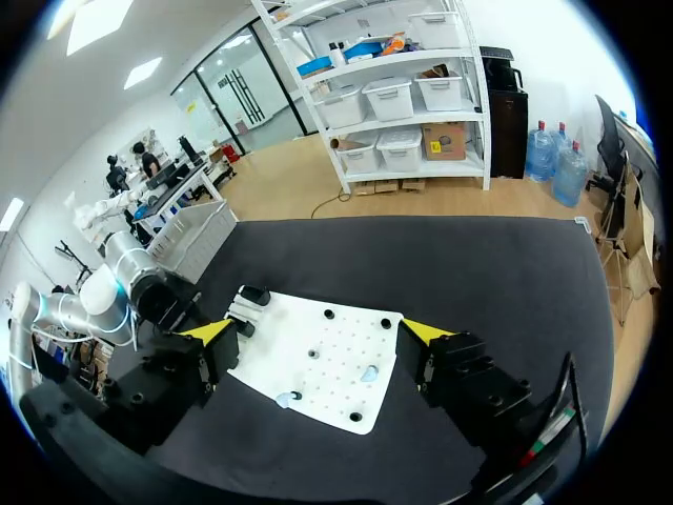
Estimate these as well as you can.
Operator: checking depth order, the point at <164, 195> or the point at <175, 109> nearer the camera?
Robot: The point at <164, 195>
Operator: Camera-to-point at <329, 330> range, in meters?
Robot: 0.28m
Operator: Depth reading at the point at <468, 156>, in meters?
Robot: 1.35m
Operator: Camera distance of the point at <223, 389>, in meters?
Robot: 0.27m
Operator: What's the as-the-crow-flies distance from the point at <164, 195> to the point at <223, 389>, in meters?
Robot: 2.06m
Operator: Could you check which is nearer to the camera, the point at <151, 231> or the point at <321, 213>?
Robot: The point at <321, 213>
